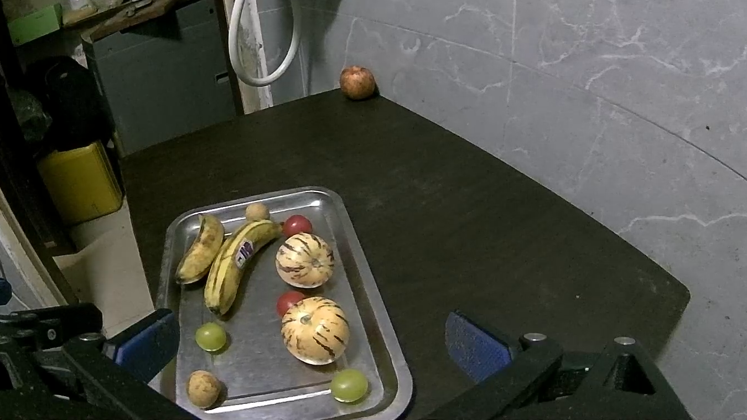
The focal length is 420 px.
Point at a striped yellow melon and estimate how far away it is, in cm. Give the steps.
Position in the image: (306, 262)
Edge pixels: (275, 260), (333, 260)
Size in pixels = 333 - 275 = 58 px
Actual size ≈ 5.3 cm
Depth = focal length * actual size / size in pixels = 420 * 5.3 / 58 = 38.4 cm
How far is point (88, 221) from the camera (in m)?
1.794
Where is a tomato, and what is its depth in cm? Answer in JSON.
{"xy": [296, 222], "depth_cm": 43.2}
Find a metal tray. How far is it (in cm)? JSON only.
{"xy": [269, 387], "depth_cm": 31.2}
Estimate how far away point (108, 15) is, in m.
1.687
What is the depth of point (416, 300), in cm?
36.9
